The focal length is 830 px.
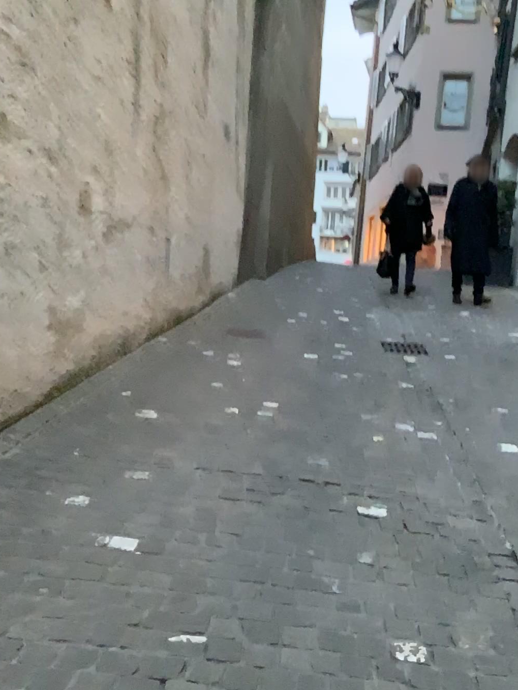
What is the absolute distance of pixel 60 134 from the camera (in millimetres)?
4062

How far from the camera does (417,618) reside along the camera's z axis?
2.43 meters

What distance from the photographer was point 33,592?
237 centimetres

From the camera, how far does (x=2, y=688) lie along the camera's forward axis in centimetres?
191

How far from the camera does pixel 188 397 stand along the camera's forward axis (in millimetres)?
4541

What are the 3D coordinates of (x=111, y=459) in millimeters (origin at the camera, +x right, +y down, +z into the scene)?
(-626, 490, 3500)

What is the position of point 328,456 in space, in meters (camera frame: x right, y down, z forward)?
(0.32, 0.52, 3.82)

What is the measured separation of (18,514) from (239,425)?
1466 mm

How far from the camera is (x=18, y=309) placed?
12.2 ft

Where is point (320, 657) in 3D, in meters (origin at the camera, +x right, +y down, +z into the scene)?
(0.16, 0.83, 2.18)

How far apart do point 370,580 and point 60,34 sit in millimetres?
2965

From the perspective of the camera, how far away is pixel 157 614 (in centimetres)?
231

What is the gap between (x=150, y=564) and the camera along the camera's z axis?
8.55ft

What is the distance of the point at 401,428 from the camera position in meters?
4.41

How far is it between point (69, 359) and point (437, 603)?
2542mm
